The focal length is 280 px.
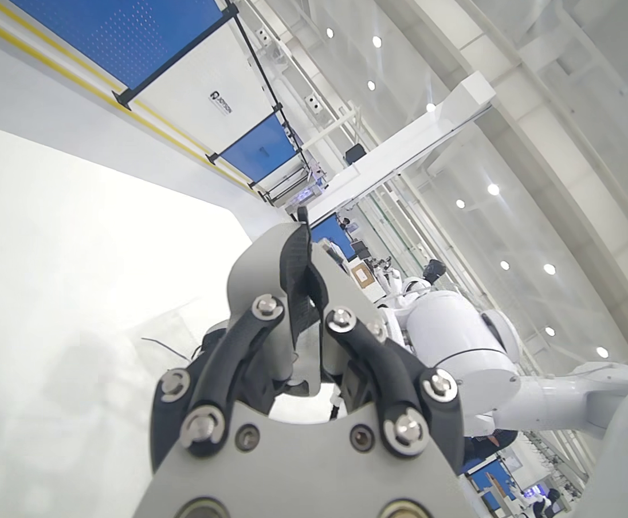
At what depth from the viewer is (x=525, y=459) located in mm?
4345

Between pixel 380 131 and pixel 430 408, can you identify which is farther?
pixel 380 131

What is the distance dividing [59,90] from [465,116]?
13.313ft

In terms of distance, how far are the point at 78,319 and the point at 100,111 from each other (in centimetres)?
220.6

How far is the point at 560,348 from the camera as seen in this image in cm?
516.1

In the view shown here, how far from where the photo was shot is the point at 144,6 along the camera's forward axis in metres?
1.488

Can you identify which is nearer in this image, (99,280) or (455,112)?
(99,280)

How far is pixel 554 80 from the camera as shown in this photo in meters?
2.856

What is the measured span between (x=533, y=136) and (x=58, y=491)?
4486mm

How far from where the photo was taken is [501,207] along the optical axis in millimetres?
4561

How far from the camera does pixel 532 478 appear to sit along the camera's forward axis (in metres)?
4.223

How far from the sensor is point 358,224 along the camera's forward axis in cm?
603.1

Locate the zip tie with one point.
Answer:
[302,212]

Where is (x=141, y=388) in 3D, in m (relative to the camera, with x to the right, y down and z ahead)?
(-0.168, 0.126, 0.260)

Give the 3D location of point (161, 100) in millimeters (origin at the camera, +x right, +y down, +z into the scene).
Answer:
(-1367, -1416, 2280)

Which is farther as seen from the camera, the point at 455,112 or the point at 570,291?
the point at 570,291

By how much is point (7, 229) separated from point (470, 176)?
5.593m

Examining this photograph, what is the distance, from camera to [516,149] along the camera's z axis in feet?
12.071
